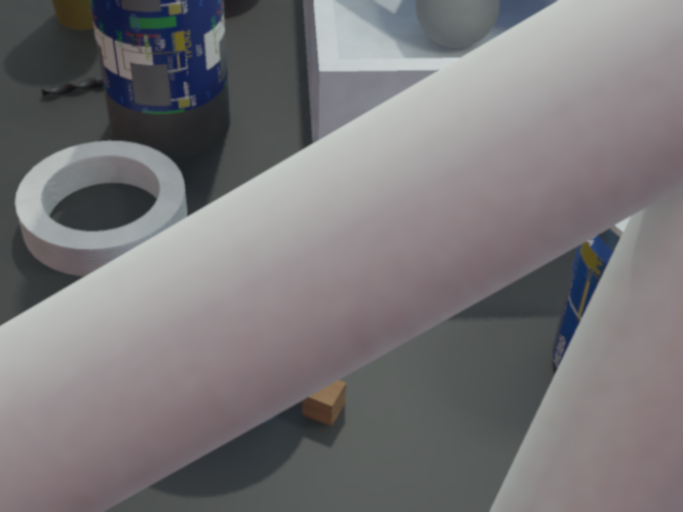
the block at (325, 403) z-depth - 56.8 centimetres
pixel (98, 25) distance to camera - 69.0 centimetres
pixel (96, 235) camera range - 65.1 centimetres
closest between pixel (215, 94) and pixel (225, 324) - Pixel (225, 324)
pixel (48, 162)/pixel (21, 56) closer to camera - Pixel (48, 162)
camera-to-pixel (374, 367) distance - 61.1 centimetres
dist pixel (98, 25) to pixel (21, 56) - 17.1 centimetres
